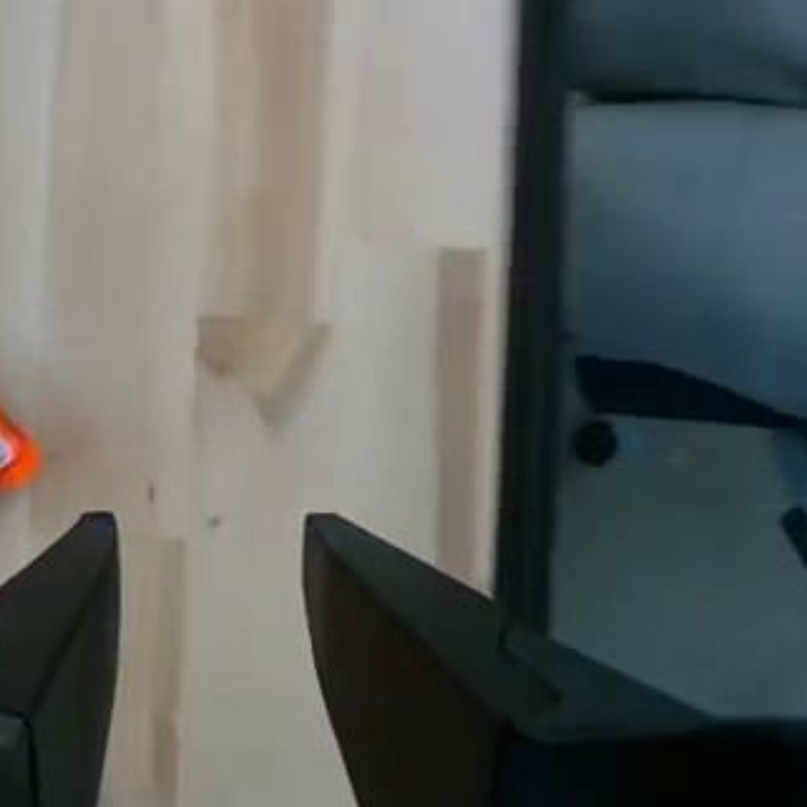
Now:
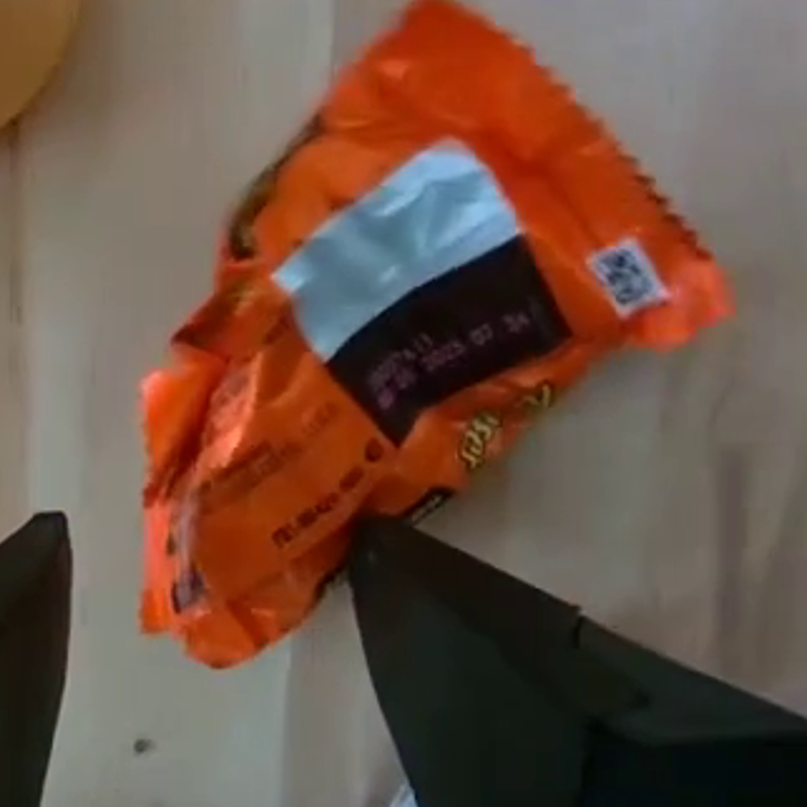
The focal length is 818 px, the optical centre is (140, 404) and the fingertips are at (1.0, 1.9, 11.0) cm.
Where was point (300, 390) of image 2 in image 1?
out of view
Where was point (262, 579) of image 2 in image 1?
out of view
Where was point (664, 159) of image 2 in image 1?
[21, 392]
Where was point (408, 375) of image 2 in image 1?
out of view
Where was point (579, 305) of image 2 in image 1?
out of view
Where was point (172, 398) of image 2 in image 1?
out of view
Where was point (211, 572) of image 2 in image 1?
out of view
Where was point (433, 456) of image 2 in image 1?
out of view
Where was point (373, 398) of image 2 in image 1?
out of view
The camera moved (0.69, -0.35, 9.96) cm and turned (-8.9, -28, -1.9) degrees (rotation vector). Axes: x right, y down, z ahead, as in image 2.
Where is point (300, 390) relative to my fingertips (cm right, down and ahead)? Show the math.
Same point in image 1: out of view, so can't triangulate
Depth by eye ≈ 10.0 cm
Right of the camera = (x − centre x) × depth ÷ focal length = (300 − 140) × 10.0 ÷ 818 = 2.0 cm
Down from the camera = (y − centre y) × depth ÷ focal length = (390 − 404) × 10.0 ÷ 818 = -0.2 cm
Offset = (right, down, depth) − fingertips = (2.0, -0.2, 10.0) − (1.0, 1.9, 11.0) = (1.0, -2.1, -1.0) cm
Between the fingers? no
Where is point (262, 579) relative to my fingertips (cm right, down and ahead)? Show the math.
Same point in image 1: out of view, so can't triangulate
Depth by eye ≈ 10.5 cm
Right of the camera = (x − centre x) × depth ÷ focal length = (262 − 140) × 10.5 ÷ 818 = 1.6 cm
Down from the camera = (y − centre y) × depth ÷ focal length = (579 − 404) × 10.5 ÷ 818 = 2.2 cm
Offset = (right, down, depth) − fingertips = (1.6, 2.2, 10.5) − (1.0, 1.9, 11.0) = (0.6, 0.3, -0.5) cm
Between the fingers? yes
